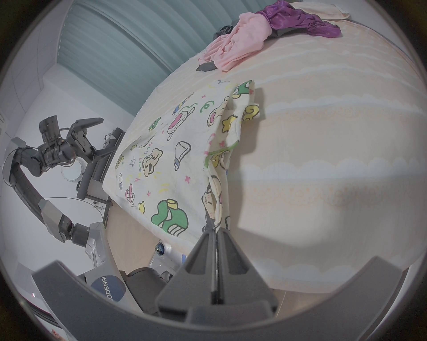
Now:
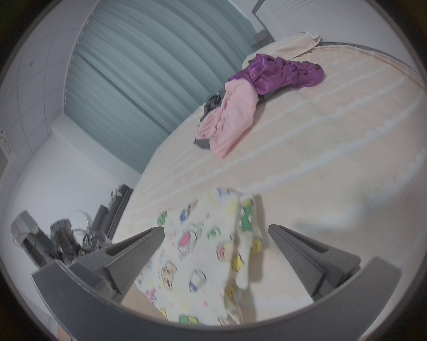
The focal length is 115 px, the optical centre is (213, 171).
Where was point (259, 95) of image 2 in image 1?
[273, 29]
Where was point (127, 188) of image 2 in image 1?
[121, 131]
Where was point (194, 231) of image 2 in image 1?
[187, 110]
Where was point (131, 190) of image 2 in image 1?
[124, 132]
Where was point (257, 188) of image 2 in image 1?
[257, 83]
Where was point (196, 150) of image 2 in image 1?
[198, 74]
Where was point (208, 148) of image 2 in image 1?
[212, 68]
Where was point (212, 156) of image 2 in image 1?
[214, 73]
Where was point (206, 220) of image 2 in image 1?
[201, 99]
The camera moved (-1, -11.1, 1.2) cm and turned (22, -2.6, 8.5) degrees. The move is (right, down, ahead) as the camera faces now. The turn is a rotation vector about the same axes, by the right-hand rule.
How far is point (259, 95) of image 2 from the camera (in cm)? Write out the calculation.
Same point in image 1: (273, 29)
Lens distortion: too large to triangulate
Depth ≈ 28.6 cm
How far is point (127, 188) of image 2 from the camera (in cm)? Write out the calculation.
Same point in image 1: (121, 131)
Lens distortion: too large to triangulate
Depth ≈ 220.2 cm
